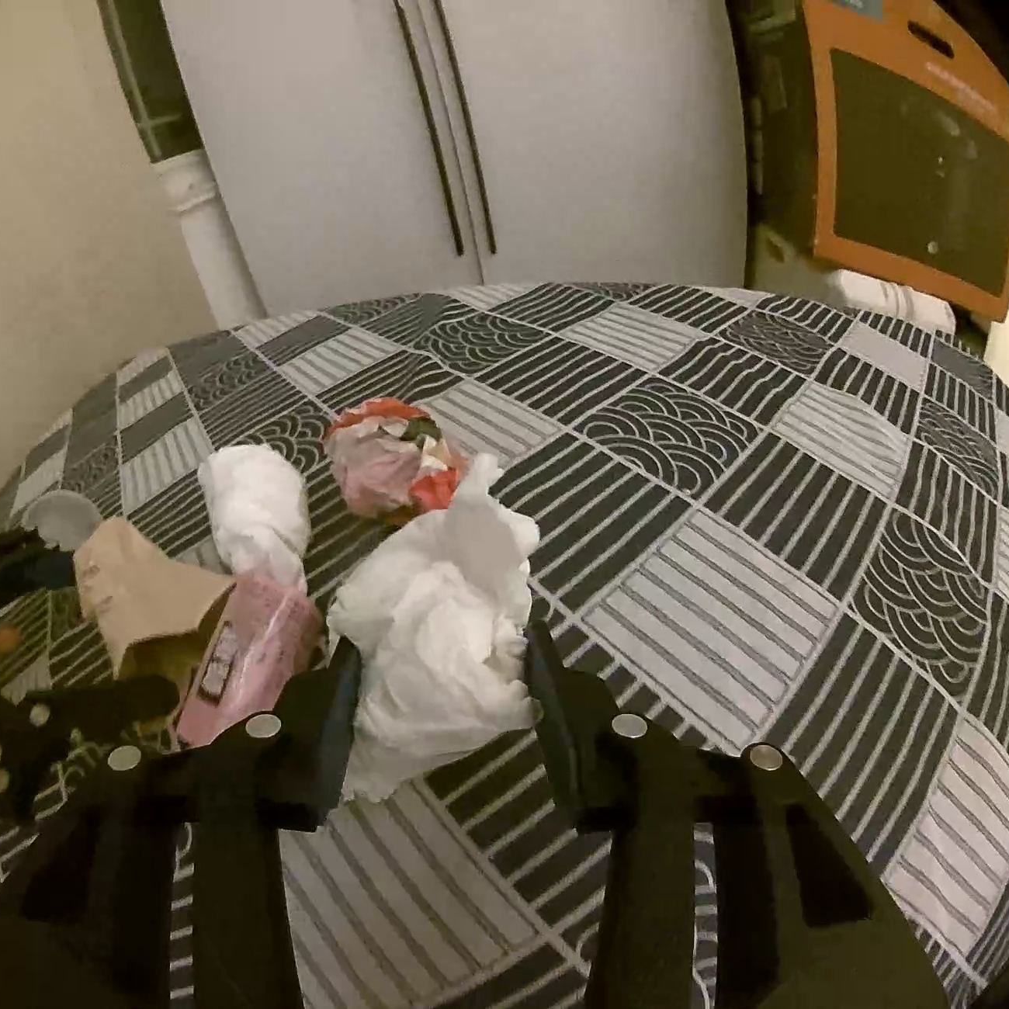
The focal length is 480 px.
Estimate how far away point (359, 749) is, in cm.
10.4
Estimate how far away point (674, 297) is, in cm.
30.7
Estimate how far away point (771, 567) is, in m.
0.15
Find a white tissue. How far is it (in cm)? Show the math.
Location: (432, 611)
Opposite edges: (328, 624), (522, 631)
Apparent span = √((522 − 328)² + (631 − 624)²) = 194 px
Real span ≈ 4.5 cm
Depth = focal length × real span ÷ apparent span = 480 × 4.5 ÷ 194 = 11.1 cm
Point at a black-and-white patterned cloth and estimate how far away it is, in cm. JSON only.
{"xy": [799, 516], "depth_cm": 15.8}
